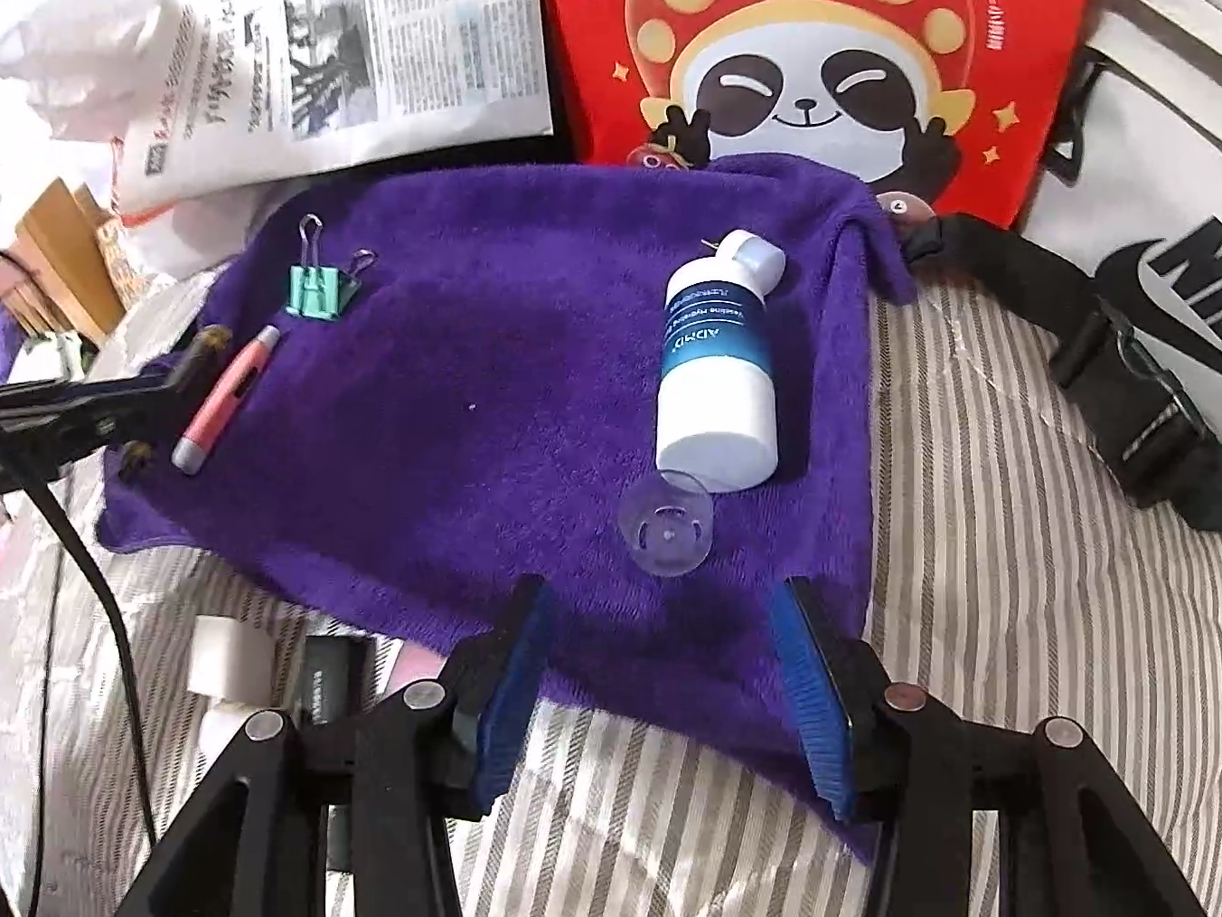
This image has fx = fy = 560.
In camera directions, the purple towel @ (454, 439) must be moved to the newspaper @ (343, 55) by 0.087m to the left, 0.198m up and 0.001m forward.
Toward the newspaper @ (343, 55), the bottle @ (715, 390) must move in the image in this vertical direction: up.
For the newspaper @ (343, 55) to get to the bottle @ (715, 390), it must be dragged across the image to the right.
